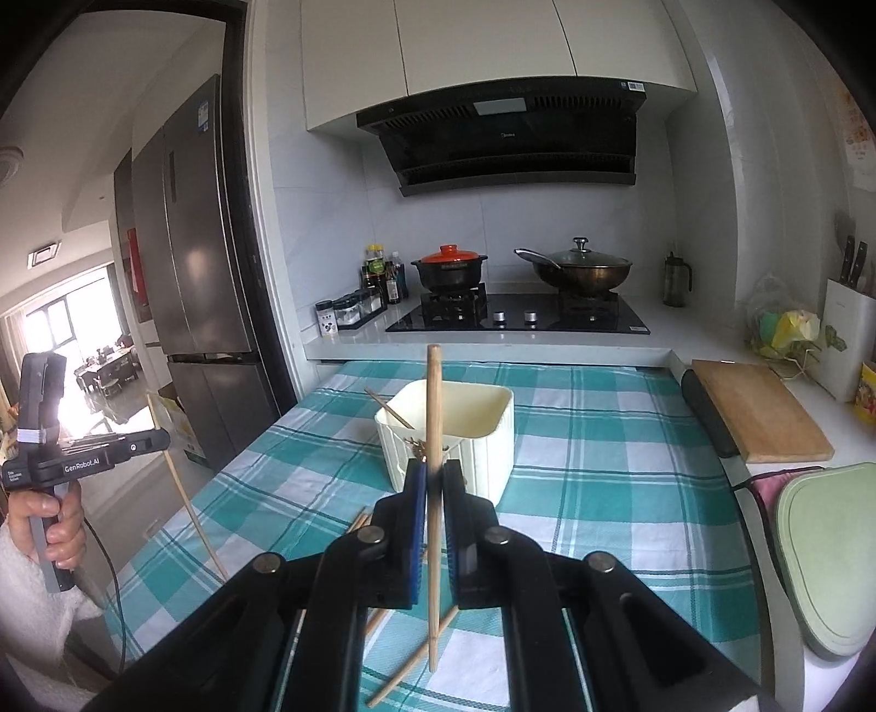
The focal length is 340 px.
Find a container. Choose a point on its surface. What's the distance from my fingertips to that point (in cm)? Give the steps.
Where the fingertips would meet: pixel (434, 471), depth ≈ 12.9 cm
Container: pixel (327, 322), depth ≈ 101.1 cm
Forward = object depth − fingertip depth = 101.1 − 12.9 = 88.2 cm
Right of the fingertips ≈ -32.9 cm
Down from the fingertips ≈ -21.1 cm
Straight-line distance = √(forward² + right² + down²) = √(88.2² + (-32.9)² + (-21.1)²) = 96.5 cm
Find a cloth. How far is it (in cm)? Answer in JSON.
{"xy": [618, 470], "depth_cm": 43.3}
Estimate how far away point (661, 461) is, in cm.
42.5
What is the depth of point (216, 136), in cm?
69.3
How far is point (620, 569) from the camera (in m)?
0.06
